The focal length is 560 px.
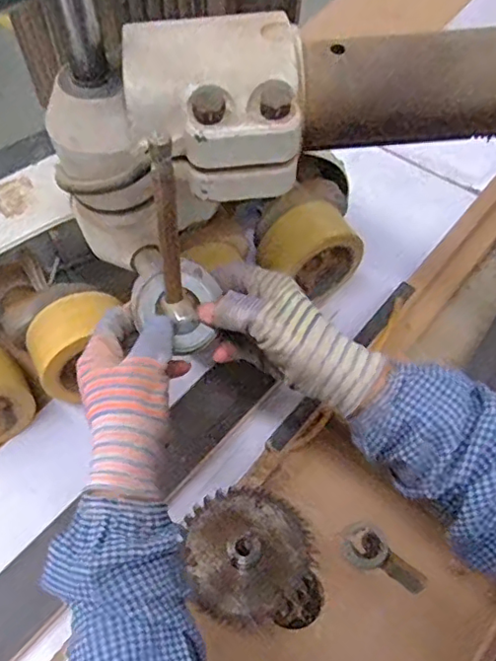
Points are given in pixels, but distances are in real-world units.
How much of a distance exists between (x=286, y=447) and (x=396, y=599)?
19.3 centimetres

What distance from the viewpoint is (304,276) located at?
0.698m

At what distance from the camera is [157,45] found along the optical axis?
35.6cm

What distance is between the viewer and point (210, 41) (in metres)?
0.356

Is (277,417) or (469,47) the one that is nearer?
(469,47)

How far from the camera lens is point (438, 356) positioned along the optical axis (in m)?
0.723

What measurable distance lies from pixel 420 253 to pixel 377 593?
1.483 feet

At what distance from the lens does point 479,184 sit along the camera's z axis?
0.853 m

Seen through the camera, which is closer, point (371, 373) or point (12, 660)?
point (371, 373)

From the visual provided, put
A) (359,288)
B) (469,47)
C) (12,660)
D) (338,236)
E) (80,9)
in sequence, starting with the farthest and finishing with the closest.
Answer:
1. (359,288)
2. (338,236)
3. (12,660)
4. (469,47)
5. (80,9)

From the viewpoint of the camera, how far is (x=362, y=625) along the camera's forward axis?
1.721ft

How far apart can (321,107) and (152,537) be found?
0.932 ft

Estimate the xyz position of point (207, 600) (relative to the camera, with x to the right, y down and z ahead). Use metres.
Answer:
(-0.040, 0.267, 0.514)

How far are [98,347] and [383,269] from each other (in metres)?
0.479

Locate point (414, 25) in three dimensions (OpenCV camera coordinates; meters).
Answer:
(0.341, -0.613, 1.303)

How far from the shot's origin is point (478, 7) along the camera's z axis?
1.170m

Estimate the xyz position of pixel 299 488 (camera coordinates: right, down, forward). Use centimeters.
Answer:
(5.5, 17.4, 59.0)

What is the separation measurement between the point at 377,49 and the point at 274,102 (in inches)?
3.13

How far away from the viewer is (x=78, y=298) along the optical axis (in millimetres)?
600

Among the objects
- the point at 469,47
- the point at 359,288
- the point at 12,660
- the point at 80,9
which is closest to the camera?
the point at 80,9

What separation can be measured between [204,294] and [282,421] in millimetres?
230

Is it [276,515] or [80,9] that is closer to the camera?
[80,9]

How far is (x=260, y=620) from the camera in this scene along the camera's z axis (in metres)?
0.514
